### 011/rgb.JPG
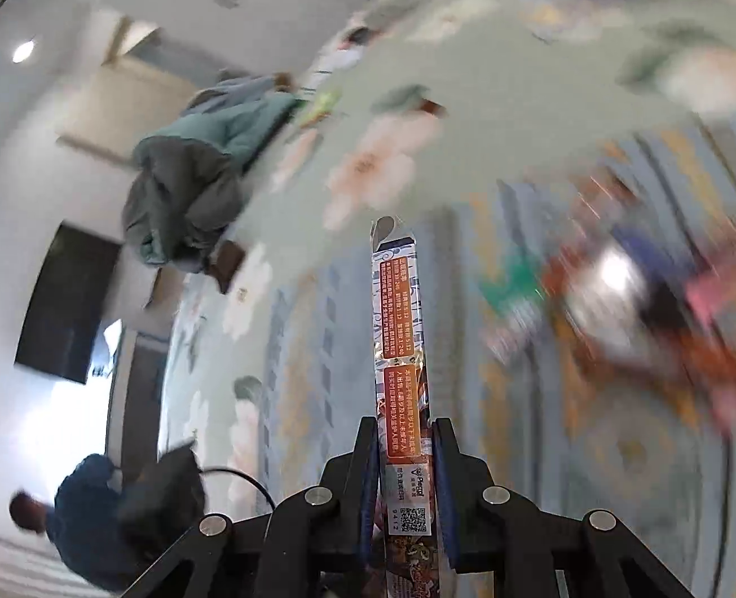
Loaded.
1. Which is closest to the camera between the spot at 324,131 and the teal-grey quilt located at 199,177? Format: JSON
{"result": "spot at 324,131"}
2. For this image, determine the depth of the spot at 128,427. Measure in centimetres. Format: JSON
{"result_cm": 149.3}
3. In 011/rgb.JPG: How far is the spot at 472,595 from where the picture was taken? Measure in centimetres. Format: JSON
{"result_cm": 16.5}
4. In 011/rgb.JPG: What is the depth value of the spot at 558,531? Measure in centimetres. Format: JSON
{"result_cm": 5.5}
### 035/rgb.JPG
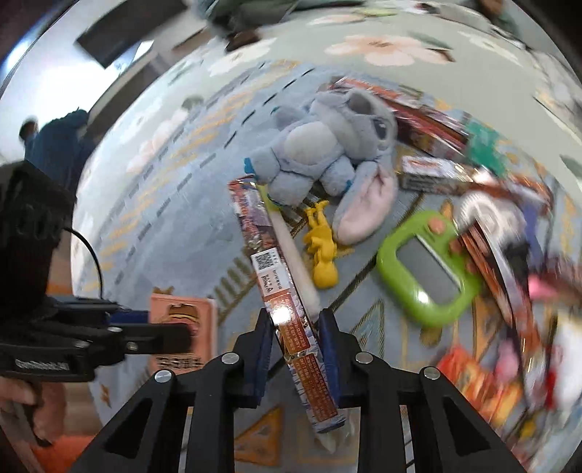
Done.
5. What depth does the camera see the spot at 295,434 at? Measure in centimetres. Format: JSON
{"result_cm": 11.7}
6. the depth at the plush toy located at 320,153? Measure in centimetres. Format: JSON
{"result_cm": 14.2}
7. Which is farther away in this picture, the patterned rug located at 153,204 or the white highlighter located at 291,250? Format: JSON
{"result": "patterned rug"}
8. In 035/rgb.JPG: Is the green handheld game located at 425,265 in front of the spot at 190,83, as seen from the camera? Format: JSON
{"result": true}
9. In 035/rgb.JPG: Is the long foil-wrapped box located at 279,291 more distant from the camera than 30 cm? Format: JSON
{"result": false}
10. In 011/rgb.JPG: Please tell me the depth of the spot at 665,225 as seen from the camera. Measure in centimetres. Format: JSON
{"result_cm": 16.0}
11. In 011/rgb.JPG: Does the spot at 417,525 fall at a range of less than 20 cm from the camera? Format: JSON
{"result": true}
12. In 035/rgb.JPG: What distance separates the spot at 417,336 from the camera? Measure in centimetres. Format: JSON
{"result_cm": 11.8}
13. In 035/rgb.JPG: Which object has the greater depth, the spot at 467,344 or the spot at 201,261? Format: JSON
{"result": "spot at 201,261"}
